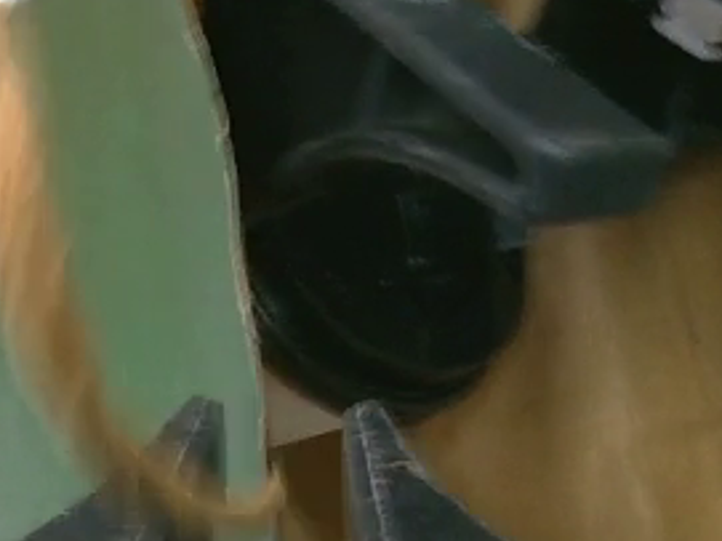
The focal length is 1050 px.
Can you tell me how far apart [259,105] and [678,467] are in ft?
0.446

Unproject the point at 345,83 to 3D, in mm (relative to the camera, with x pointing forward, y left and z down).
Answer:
(159, 3, -28)

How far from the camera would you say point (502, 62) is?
0.423 ft

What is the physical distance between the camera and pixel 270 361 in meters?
0.218

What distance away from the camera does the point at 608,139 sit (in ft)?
0.393

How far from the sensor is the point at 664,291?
0.250 m

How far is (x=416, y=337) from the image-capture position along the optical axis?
22.4 centimetres

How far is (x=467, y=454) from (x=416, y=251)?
0.072 meters

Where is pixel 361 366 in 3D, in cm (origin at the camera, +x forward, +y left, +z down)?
(21.6, 0.0, 2.0)

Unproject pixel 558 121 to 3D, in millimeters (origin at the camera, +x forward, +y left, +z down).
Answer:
(120, -22, -17)

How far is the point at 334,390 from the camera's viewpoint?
0.218 metres

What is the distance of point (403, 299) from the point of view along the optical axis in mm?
227

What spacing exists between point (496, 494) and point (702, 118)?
11.4cm

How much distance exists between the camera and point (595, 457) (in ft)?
0.851

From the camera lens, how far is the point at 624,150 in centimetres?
12.1

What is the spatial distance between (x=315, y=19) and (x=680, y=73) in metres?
0.087
